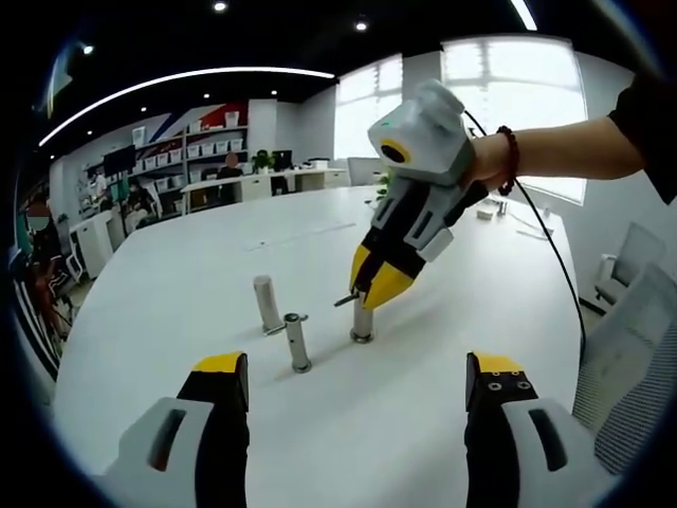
- For the point at (220,258) and the point at (286,375), how much farther from the camera is the first? I need it in centimetres.
- Looks like 21.7 cm.
- how far away is the point at (534,239) from the camera in this shot
I need it in centimetres.
- 57.8 cm or so.
- depth of the point at (189,216)
I need it in centimetres.
- About 75.7 cm.
